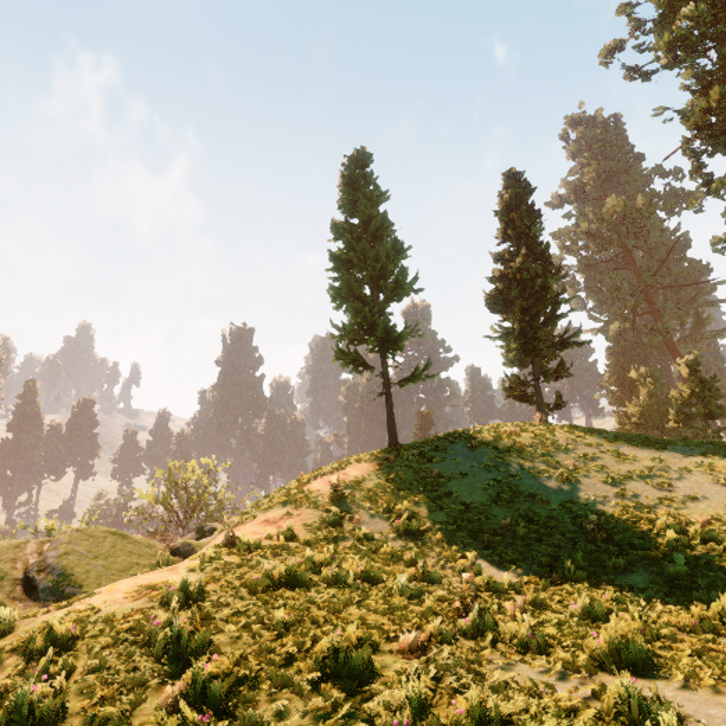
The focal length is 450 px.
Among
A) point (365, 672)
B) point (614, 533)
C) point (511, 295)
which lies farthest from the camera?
point (511, 295)

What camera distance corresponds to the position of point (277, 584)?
27.5 feet

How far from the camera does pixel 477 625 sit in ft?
22.5

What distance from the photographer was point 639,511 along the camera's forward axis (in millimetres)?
13092

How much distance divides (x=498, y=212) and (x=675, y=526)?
69.2 ft

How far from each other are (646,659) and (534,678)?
1.41 metres

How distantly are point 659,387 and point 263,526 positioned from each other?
48476 mm

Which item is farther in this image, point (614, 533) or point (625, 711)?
point (614, 533)

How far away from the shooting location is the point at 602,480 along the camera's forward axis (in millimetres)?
15103

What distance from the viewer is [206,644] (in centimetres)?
597

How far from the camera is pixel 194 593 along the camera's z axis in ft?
24.8

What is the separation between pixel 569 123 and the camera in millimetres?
66670

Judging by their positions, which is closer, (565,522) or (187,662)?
(187,662)

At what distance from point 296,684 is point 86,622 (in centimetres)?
391

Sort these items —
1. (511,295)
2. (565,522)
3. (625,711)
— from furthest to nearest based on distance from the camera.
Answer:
(511,295), (565,522), (625,711)

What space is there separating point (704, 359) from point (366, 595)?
8217 cm

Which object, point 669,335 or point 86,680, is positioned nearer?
point 86,680

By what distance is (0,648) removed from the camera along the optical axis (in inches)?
269

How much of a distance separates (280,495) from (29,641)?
9.70 meters

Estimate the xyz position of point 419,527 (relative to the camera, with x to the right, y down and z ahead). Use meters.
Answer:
(1.67, 4.74, 13.25)

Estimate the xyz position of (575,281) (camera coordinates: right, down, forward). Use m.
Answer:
(33.99, -13.24, 69.57)

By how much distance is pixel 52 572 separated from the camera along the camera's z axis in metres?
10.7

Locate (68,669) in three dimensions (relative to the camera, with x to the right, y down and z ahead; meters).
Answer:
(-3.64, 3.78, 5.88)
